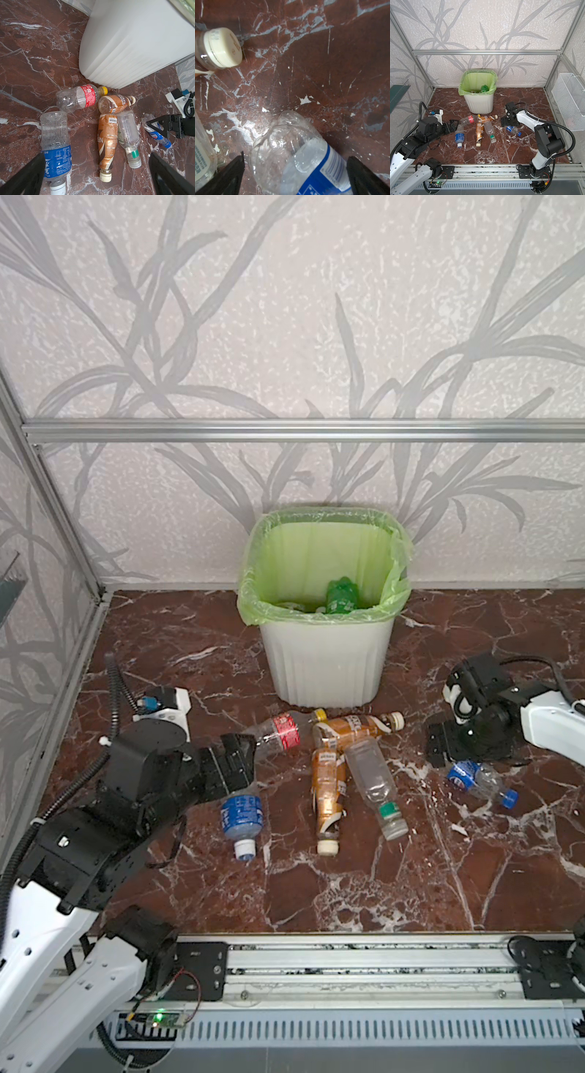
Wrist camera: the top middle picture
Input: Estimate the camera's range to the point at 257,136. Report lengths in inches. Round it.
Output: The depth is 6 in.
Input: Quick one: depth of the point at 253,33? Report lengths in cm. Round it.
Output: Roughly 12 cm from the viewpoint.
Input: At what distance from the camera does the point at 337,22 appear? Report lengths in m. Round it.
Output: Estimated at 0.10 m.
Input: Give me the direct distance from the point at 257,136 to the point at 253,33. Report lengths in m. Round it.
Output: approx 0.11 m
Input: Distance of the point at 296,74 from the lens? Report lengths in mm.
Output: Its depth is about 117 mm.
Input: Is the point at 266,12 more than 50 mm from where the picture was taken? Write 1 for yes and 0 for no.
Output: 1
